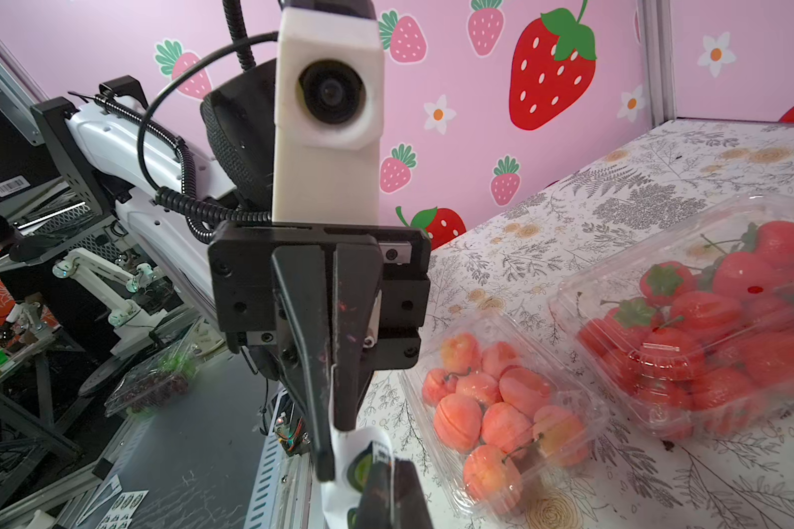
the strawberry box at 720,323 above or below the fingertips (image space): above
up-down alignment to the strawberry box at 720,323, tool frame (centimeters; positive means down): 4.2
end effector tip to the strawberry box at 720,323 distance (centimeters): 29.2
